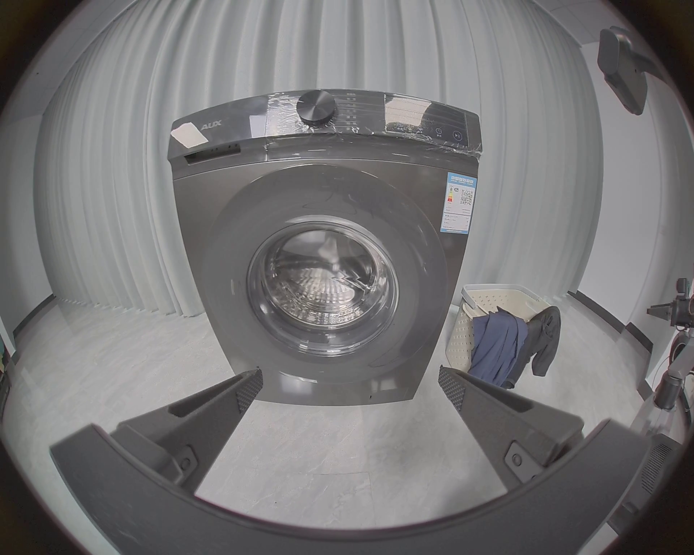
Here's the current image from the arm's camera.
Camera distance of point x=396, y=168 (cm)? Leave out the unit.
27.3

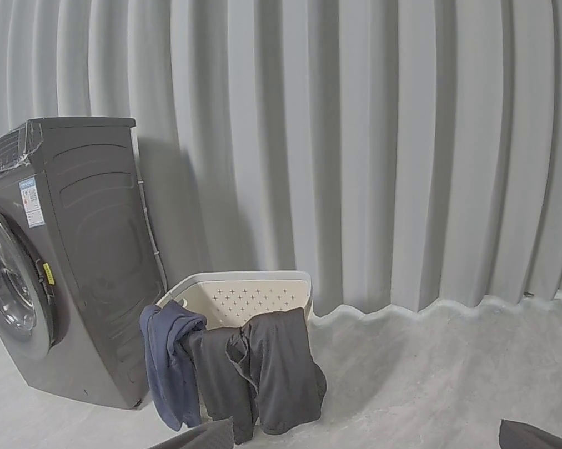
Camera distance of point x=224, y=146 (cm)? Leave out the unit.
110.2

